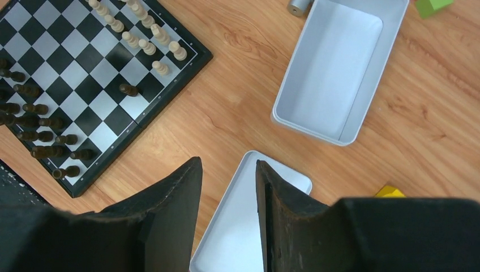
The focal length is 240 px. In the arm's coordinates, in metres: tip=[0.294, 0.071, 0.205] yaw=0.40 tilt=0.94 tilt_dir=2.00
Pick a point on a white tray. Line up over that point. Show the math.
White tray: at (337, 64)
Where the gripper would land: (241, 155)
Error right in the picture ~ 0.134 m
Error up in the picture ~ 0.125 m
Picture right, in the arm's axes = (cos(yaw), sin(yaw)) = (cos(0.40), sin(0.40)) = (0.921, 0.389)
Picture up, in the arm's axes = (-sin(yaw), cos(yaw)) = (-0.389, 0.921)
Move = error right * picture right + error up * picture up = 0.134 * (0.921, 0.389) + 0.125 * (-0.389, 0.921) = (0.075, 0.167) m
New position = tip + move = (0.294, 0.071) + (0.075, 0.167) = (0.369, 0.238) m
Distance to move = sqrt(0.075**2 + 0.167**2) = 0.183 m
Already lined up (within 0.02 m)? 0.183 >= 0.02, so no
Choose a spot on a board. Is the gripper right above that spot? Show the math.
Board: at (62, 46)
Where the gripper would land: (241, 155)
Error right in the picture ~ -0.257 m
Error up in the picture ~ 0.159 m
Picture right, in the arm's axes = (cos(yaw), sin(yaw)) = (cos(0.40), sin(0.40)) = (0.921, 0.389)
Picture up, in the arm's axes = (-sin(yaw), cos(yaw)) = (-0.389, 0.921)
Move = error right * picture right + error up * picture up = -0.257 * (0.921, 0.389) + 0.159 * (-0.389, 0.921) = (-0.299, 0.046) m
New position = tip + move = (0.294, 0.071) + (-0.299, 0.046) = (-0.005, 0.117) m
Distance to move = sqrt((-0.299)**2 + 0.046**2) = 0.303 m
Lined up (within 0.02 m)? 0.303 >= 0.02, so no
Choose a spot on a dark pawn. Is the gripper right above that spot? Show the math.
Dark pawn: at (71, 172)
Where the gripper would land: (241, 155)
Error right in the picture ~ -0.233 m
Error up in the picture ~ -0.021 m
Picture right, in the arm's axes = (cos(yaw), sin(yaw)) = (cos(0.40), sin(0.40)) = (0.921, 0.389)
Picture up, in the arm's axes = (-sin(yaw), cos(yaw)) = (-0.389, 0.921)
Move = error right * picture right + error up * picture up = -0.233 * (0.921, 0.389) + (-0.021) * (-0.389, 0.921) = (-0.206, -0.110) m
New position = tip + move = (0.294, 0.071) + (-0.206, -0.110) = (0.088, -0.039) m
Distance to move = sqrt((-0.206)**2 + (-0.110)**2) = 0.234 m
Lined up (within 0.02 m)? 0.234 >= 0.02, so no
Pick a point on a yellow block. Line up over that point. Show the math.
Yellow block: at (392, 190)
Where the gripper would land: (241, 155)
Error right in the picture ~ 0.191 m
Error up in the picture ~ -0.043 m
Picture right, in the arm's axes = (cos(yaw), sin(yaw)) = (cos(0.40), sin(0.40)) = (0.921, 0.389)
Picture up, in the arm's axes = (-sin(yaw), cos(yaw)) = (-0.389, 0.921)
Move = error right * picture right + error up * picture up = 0.191 * (0.921, 0.389) + (-0.043) * (-0.389, 0.921) = (0.193, 0.035) m
New position = tip + move = (0.294, 0.071) + (0.193, 0.035) = (0.487, 0.106) m
Distance to move = sqrt(0.193**2 + 0.035**2) = 0.196 m
Already lined up (within 0.02 m)? 0.196 >= 0.02, so no
